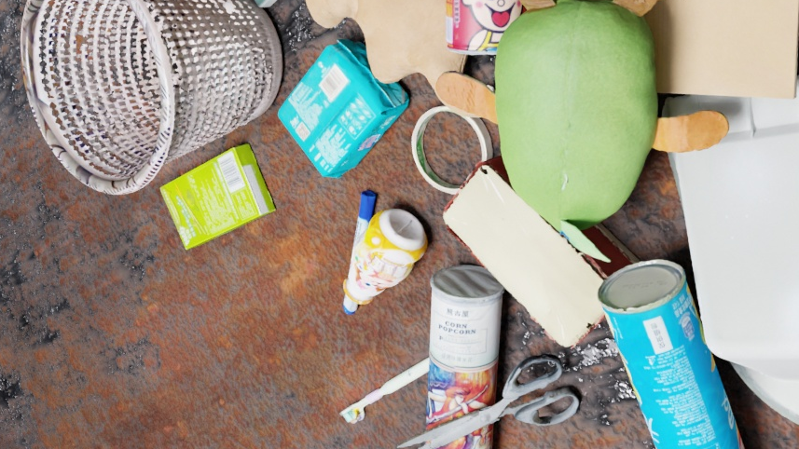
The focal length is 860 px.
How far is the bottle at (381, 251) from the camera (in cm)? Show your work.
Edge pixels: (412, 213), (353, 302)
Real size across the view ≈ 10.8 cm
Size in pixels = √((412 − 353)² + (302 − 213)²) = 107 px
Distance = focal length × real size / size in pixels = 860 × 10.8 / 107 = 86.8 cm
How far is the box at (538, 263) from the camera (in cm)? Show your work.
Edge pixels: (467, 179), (604, 317)
Real size across the view ≈ 17.0 cm
Size in pixels = √((604 − 467)² + (317 − 179)²) = 194 px
Distance = focal length × real size / size in pixels = 860 × 17.0 / 194 = 75.4 cm
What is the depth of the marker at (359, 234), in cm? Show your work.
Edge pixels: (369, 189), (349, 314)
Real size across the view ≈ 13.5 cm
Size in pixels = √((369 − 349)² + (314 − 189)²) = 127 px
Distance = focal length × real size / size in pixels = 860 × 13.5 / 127 = 91.4 cm
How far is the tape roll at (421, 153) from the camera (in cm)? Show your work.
Edge pixels: (480, 118), (422, 177)
Real size across the view ≈ 7.9 cm
Size in pixels = √((480 − 422)² + (177 − 118)²) = 83 px
Distance = focal length × real size / size in pixels = 860 × 7.9 / 83 = 81.9 cm
